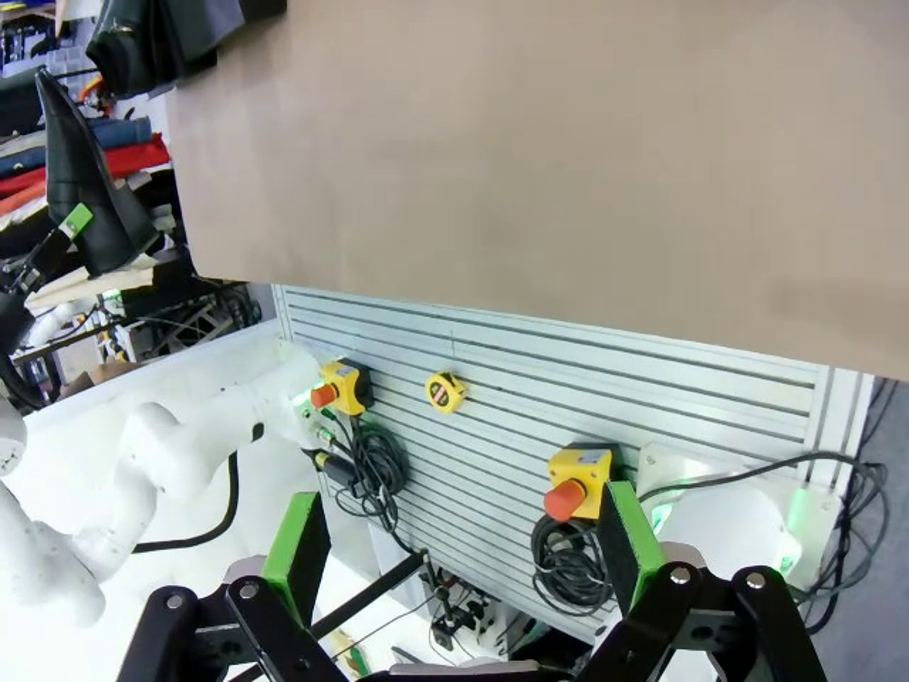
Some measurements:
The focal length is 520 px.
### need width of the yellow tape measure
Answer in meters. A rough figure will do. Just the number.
0.06

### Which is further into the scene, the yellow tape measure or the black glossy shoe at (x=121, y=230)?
yellow tape measure

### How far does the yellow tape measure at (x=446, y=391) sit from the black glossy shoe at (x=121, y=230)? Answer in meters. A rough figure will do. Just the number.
0.49

